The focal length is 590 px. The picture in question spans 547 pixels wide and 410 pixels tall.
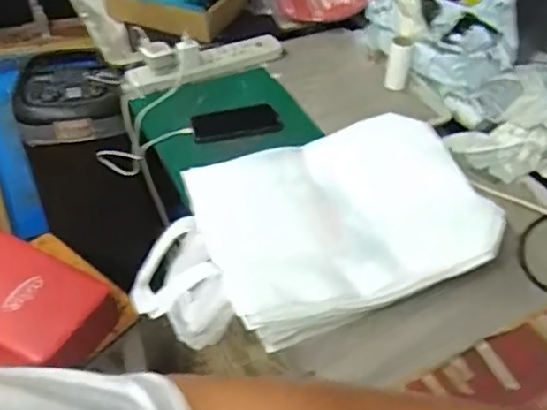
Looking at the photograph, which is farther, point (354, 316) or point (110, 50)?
point (110, 50)

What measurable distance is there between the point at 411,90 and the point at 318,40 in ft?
0.852

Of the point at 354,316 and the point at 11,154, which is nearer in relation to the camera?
the point at 354,316

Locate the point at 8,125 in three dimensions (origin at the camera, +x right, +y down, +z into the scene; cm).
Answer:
(-74.1, -22.1, 166.0)

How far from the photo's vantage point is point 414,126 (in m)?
0.997

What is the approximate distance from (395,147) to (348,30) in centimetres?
47.2

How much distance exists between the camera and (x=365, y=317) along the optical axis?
84.6 centimetres

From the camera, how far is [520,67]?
45.69 inches

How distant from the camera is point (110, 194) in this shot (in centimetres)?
123.8

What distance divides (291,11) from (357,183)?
55.7 cm

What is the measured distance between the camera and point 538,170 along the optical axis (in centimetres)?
102.6

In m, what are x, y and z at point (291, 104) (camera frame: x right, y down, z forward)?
(0.037, -0.212, 1.254)

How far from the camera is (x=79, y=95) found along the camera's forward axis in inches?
52.07

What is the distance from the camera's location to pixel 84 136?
1.311 m

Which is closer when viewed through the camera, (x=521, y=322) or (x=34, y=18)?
(x=521, y=322)

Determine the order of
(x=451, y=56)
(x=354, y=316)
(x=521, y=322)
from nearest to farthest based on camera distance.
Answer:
(x=521, y=322) → (x=354, y=316) → (x=451, y=56)

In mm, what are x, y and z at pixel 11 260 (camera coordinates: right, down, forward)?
(-502, 106, 1139)

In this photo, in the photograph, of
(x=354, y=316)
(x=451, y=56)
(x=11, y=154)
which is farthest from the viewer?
(x=11, y=154)

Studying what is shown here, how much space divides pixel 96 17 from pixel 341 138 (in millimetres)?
731

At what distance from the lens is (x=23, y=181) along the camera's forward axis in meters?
1.681

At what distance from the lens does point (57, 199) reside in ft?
4.079

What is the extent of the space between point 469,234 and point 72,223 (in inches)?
32.59

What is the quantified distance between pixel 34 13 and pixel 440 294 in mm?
1413
